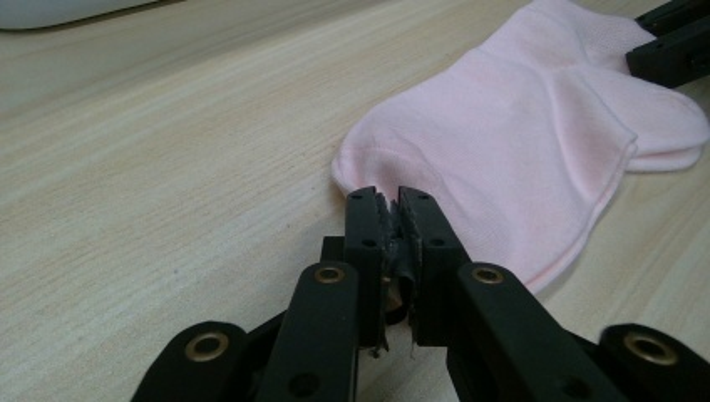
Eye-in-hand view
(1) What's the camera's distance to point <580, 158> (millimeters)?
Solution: 141 millimeters
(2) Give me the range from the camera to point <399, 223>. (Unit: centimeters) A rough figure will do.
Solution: 9 centimeters
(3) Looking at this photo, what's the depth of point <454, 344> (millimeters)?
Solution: 73 millimeters
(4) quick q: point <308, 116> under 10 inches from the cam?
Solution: yes
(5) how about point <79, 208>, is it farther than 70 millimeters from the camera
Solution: yes
